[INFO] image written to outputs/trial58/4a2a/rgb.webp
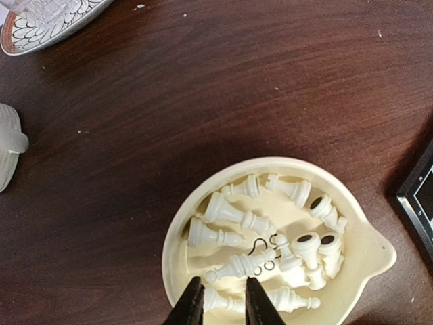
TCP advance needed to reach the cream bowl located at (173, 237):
1.3 inches
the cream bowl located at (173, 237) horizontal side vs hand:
left
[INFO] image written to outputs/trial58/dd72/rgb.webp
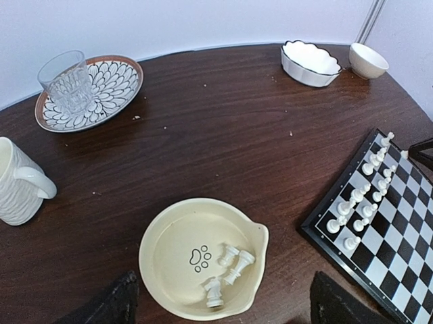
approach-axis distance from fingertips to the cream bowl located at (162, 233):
5.0 inches
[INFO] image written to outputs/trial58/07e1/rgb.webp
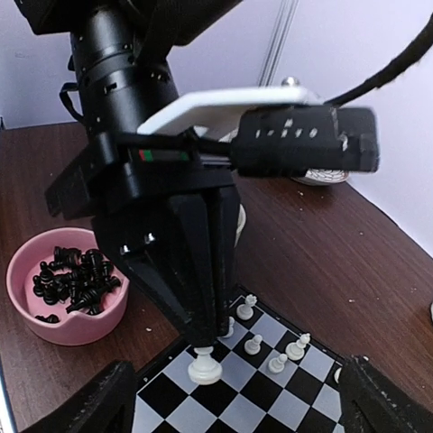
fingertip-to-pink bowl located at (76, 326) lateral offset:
left: 5.3 inches
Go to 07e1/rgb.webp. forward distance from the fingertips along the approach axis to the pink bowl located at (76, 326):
4.0 inches
